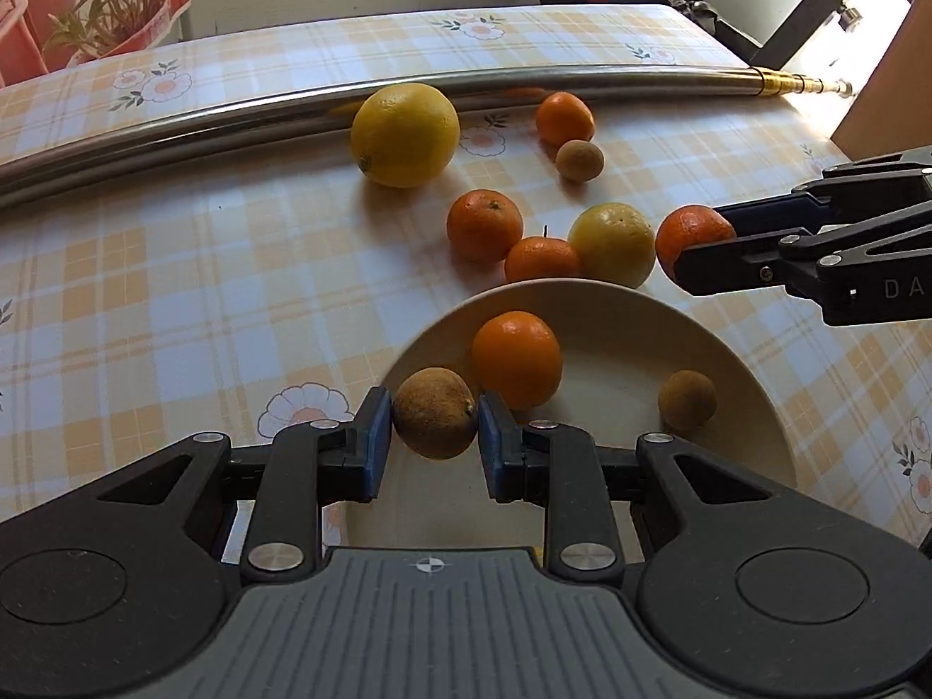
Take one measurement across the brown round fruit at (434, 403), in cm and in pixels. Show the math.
True span ≈ 2.5 cm
Edges: (433, 367), (436, 460)
Apparent span = sqrt((436 - 433)^2 + (460 - 367)^2) = 93 px
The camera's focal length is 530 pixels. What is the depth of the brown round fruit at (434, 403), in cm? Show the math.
Distance = focal length * true span / apparent span = 530 * 2.5 / 93 = 14.2 cm
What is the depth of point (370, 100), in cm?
26.8
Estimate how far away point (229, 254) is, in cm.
25.2
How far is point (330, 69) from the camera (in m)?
0.36
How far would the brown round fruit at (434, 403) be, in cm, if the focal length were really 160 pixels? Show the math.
Distance = focal length * true span / apparent span = 160 * 2.5 / 93 = 4.3 cm
